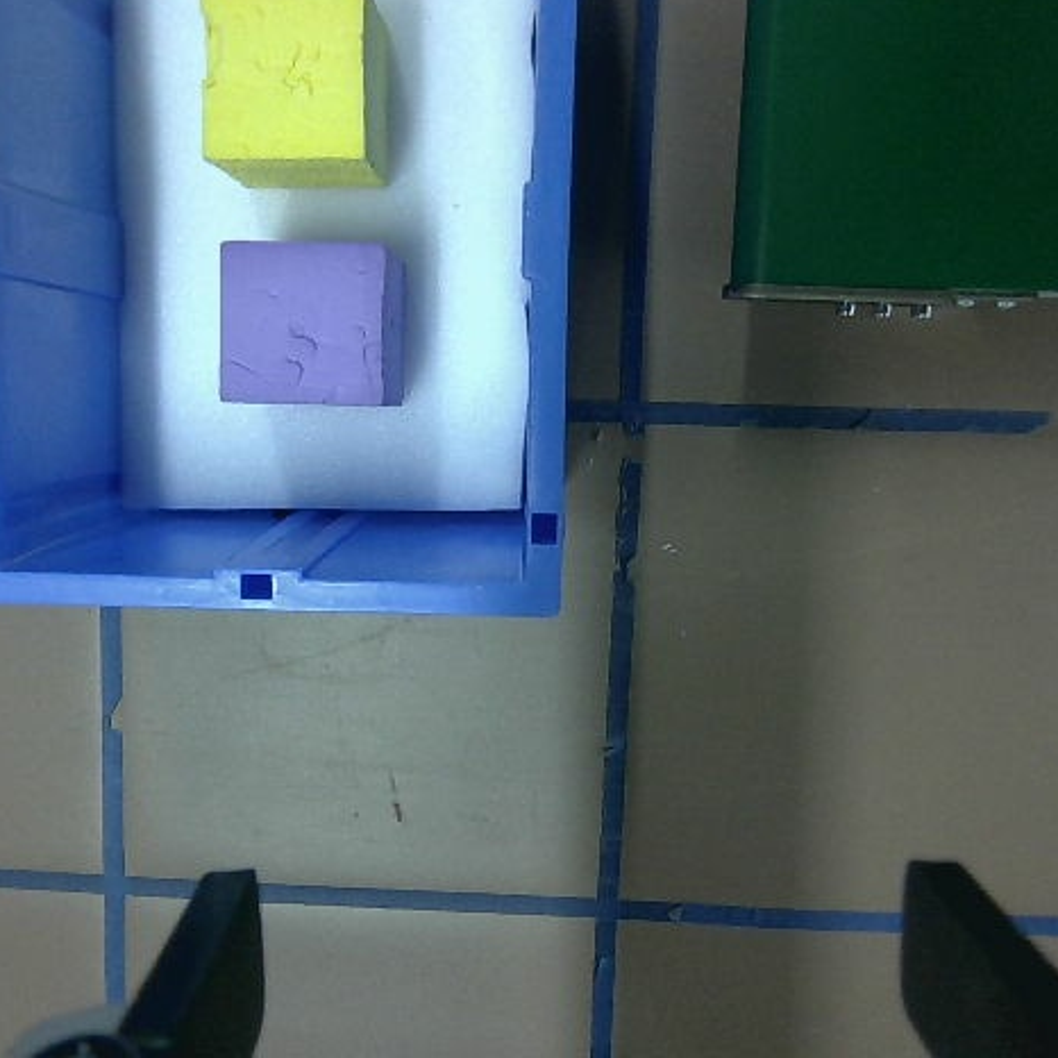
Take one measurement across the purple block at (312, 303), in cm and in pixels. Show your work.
True size ~ 5.9 cm
Edges: (312, 241), (312, 405)
Size in the image = 405 - 241 = 164 px
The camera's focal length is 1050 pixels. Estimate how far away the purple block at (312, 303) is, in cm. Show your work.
Distance from the camera = focal length * true size / size in the image = 1050 * 5.9 / 164 = 37.8 cm
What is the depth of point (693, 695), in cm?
49.1
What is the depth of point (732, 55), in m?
0.450
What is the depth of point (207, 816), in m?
0.513
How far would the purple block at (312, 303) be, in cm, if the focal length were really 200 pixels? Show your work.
Distance from the camera = focal length * true size / size in the image = 200 * 5.9 / 164 = 7.2 cm
